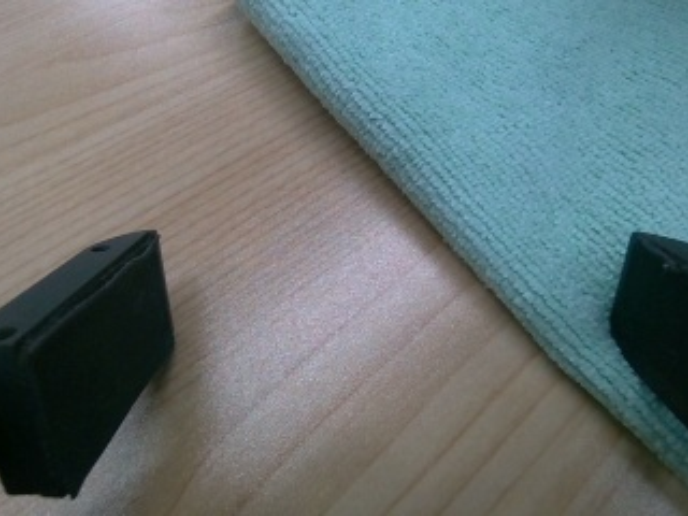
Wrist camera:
Need the closer of the spot at pixel x=613, y=99 and the spot at pixel x=538, y=476 to the camera.
spot at pixel x=538, y=476

Need depth of the spot at pixel x=115, y=72 from the camera. (Unit: meters) Just the number.
0.127

If I'm looking through this camera, how far away is the spot at pixel x=633, y=102? (Unit: meters) Just the number.
0.110

Given 0.2 m, is the spot at pixel x=639, y=306 nearer the camera than that? (Y/N)
Y

Estimate the camera's range to the spot at pixel x=613, y=250. (Unit: meters) Just the number.
0.092

